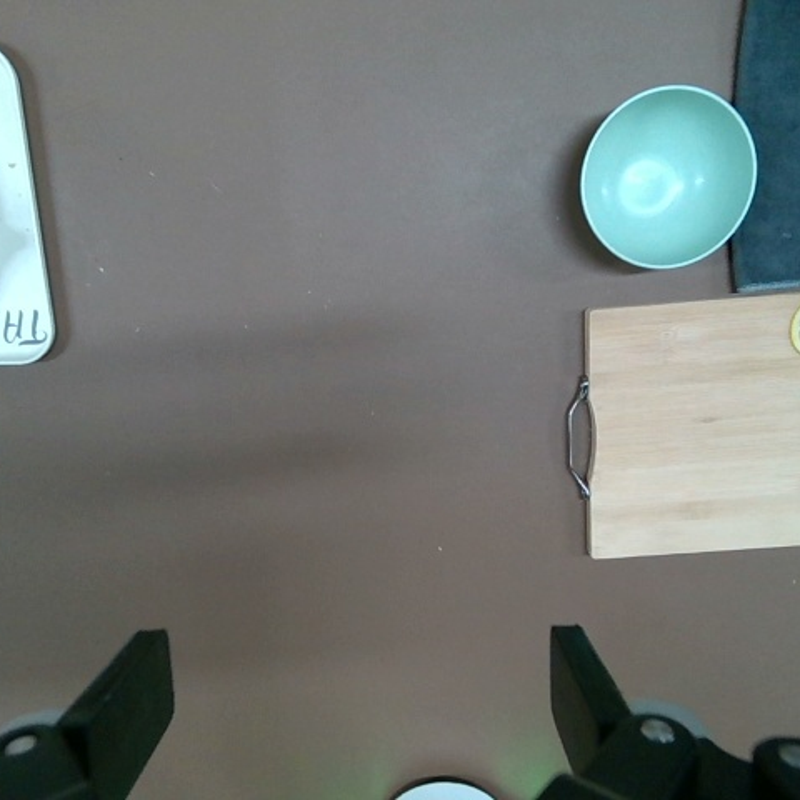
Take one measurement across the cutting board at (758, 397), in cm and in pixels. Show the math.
True size ≈ 23.5 cm
Endpoints: (754, 297), (766, 547)
Size in pixels = √((766 - 754)² + (547 - 297)²) = 250 px
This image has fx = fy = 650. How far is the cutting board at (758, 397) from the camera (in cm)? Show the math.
Distance = focal length · true size / size in pixels = 650 · 23.5 / 250 = 61.1 cm
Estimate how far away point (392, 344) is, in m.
0.572
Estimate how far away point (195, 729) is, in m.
0.674
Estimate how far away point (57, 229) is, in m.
0.554
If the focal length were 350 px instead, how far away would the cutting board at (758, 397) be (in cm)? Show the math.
Distance = focal length · true size / size in pixels = 350 · 23.5 / 250 = 32.9 cm
